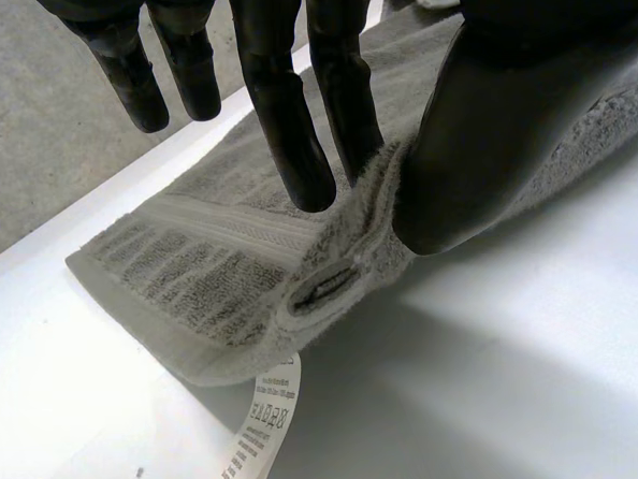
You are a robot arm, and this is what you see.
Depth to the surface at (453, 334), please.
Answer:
15.2cm
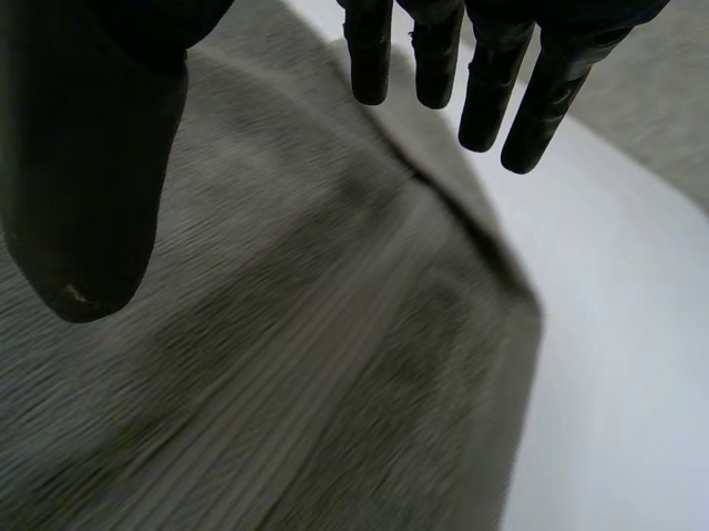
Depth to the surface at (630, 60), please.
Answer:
52.2cm
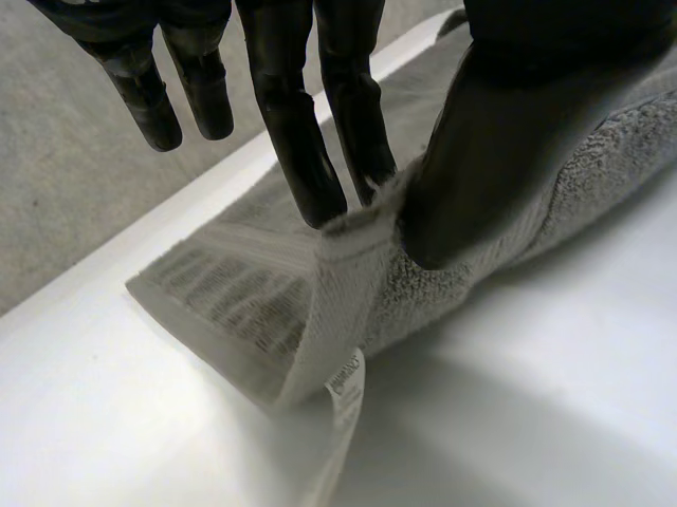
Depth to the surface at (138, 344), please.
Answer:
29.1cm
